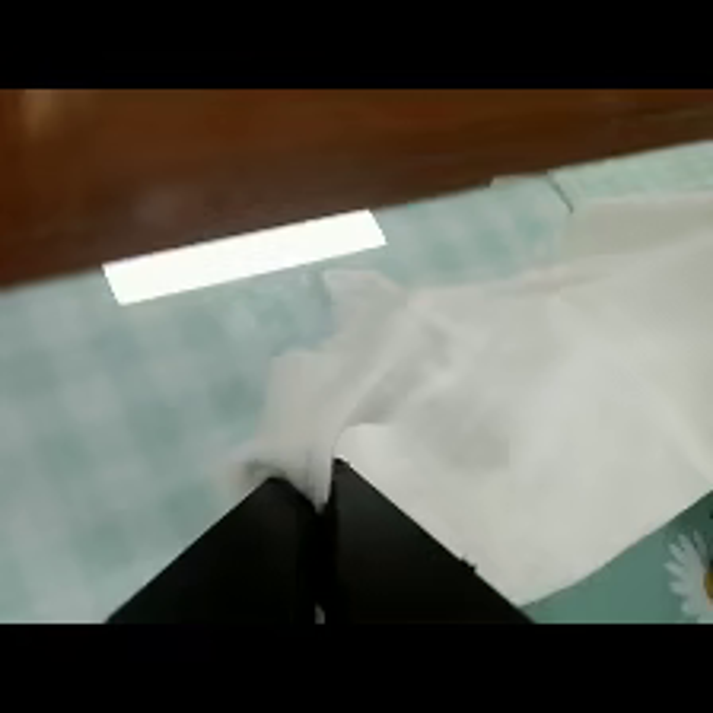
Say the depth of pixel (313,240). (in cm) 84.0
How far into the scene is pixel (307,319), counting from the camera (cm)? 77.7
Is it pixel (62,233) or pixel (122,479) that's farther from the camera? pixel (62,233)
What's the camera's distance to pixel (65,332) (cm)? 68.2
I'd like to know which is nearer the camera: pixel (23,444) or pixel (539,256). pixel (23,444)
